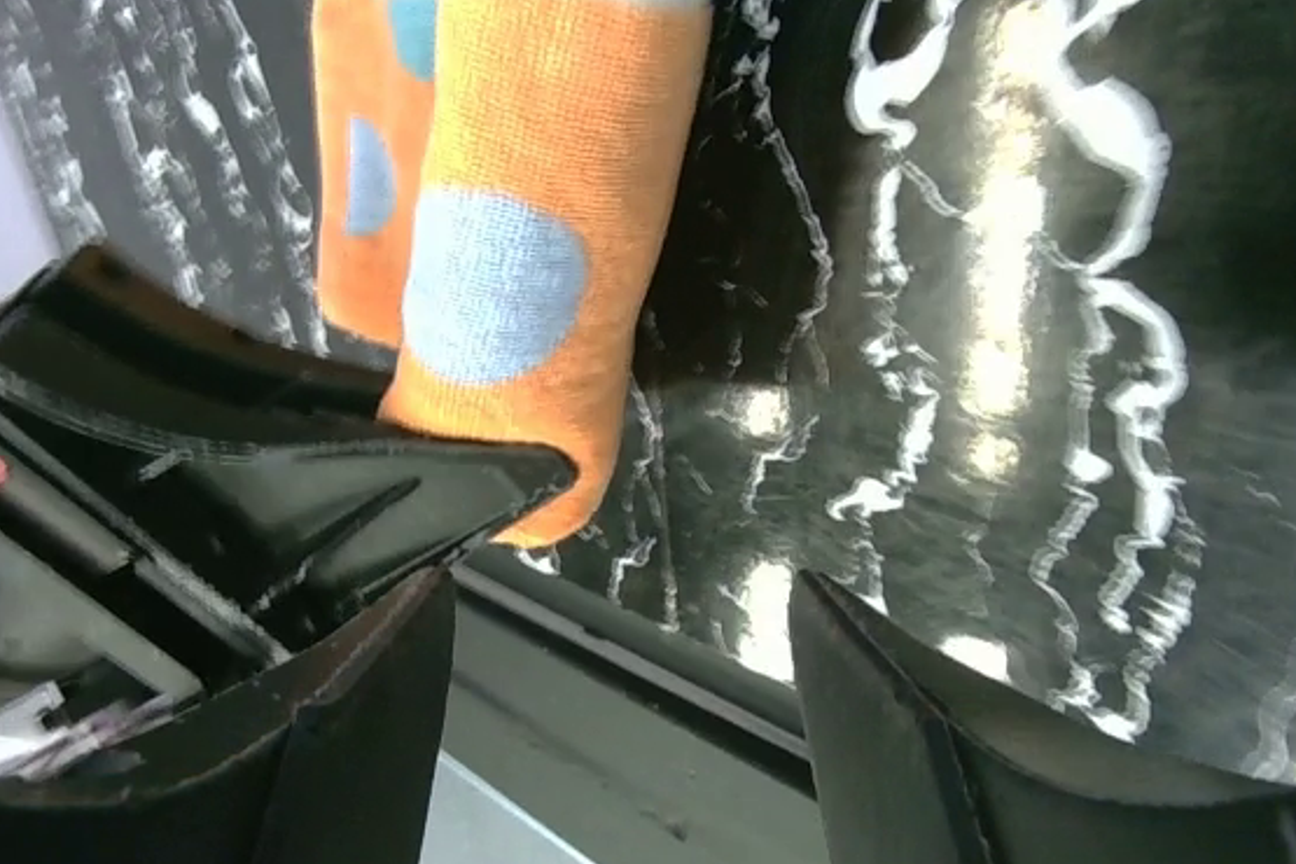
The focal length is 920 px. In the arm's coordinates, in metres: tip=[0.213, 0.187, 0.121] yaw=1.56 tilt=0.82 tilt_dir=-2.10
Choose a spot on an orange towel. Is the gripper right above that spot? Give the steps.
Orange towel: pixel (570, 40)
Going straight down, the gripper lands at: (927, 389)
Error right in the picture ≈ -0.040 m
Error up in the picture ≈ 0.078 m
Picture right, in the arm's axes = (cos(yaw), sin(yaw)) = (cos(1.56), sin(1.56)) = (0.011, 1.000)
Picture up, in the arm's axes = (-sin(yaw), cos(yaw)) = (-1.000, 0.011)
Move = error right × picture right + error up × picture up = -0.040 × (0.011, 1.000) + 0.078 × (-1.000, 0.011) = (-0.078, -0.039) m
Target = tip + move = (0.213, 0.187) + (-0.078, -0.039) = (0.135, 0.148) m
Distance to move = √((-0.078)² + (-0.039)²) = 0.087 m
Lined up (within 0.02 m)? 0.087 ≥ 0.02, so no
